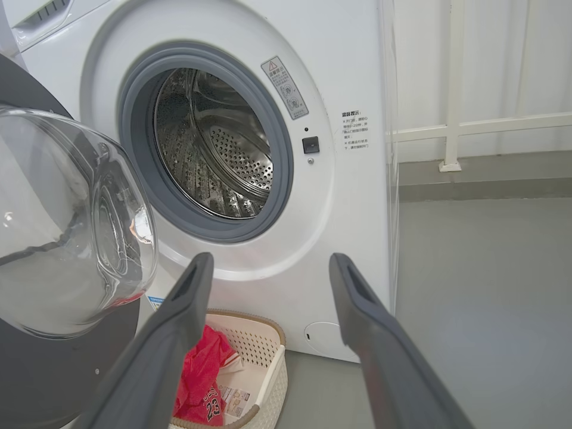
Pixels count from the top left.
which nearer the point at column 361, row 111 or the point at column 484, row 295:
point at column 361, row 111
white railing (x, y):
column 506, row 121
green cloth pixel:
not in view
the point at column 381, row 262–the white washing machine at column 351, row 197 distance (cm):
10.7
the point at column 81, row 327-to-point at column 264, row 412 depth gap (cm):
12.1
red clothes position in the image:
column 203, row 381
